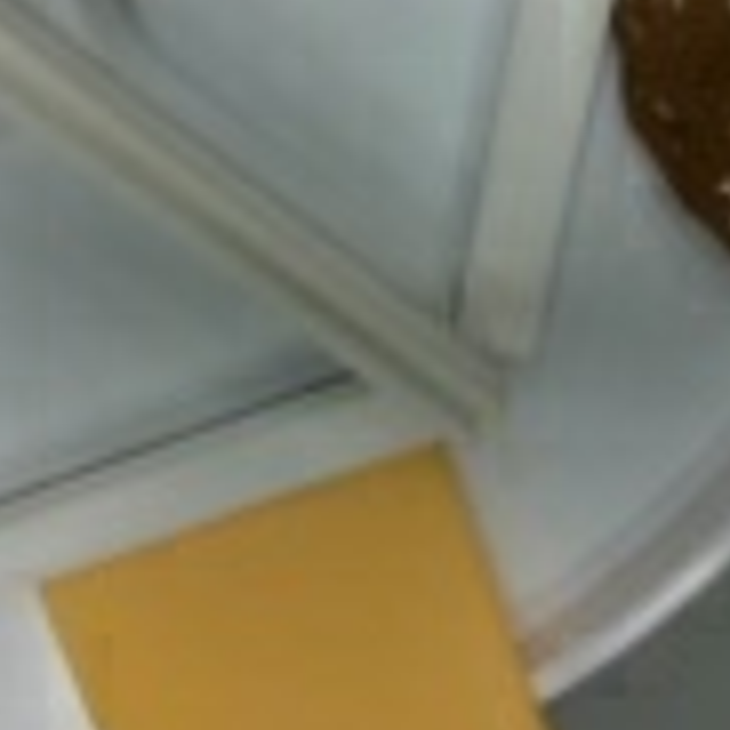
**Distance between the surface at column 565, row 469 and the surface at column 629, row 220 please**
3.8 centimetres

**quick q: the surface at column 549, row 300 under 7 centimetres from the cam? Return a boolean.**
false

**From this vantage point, how far off is the surface at column 356, row 84?**
15.1 centimetres

**how much further is the surface at column 565, row 469 than the surface at column 356, row 284 from the cam**
2.9 centimetres

**Say the depth of the surface at column 164, row 20.**
14.9 centimetres

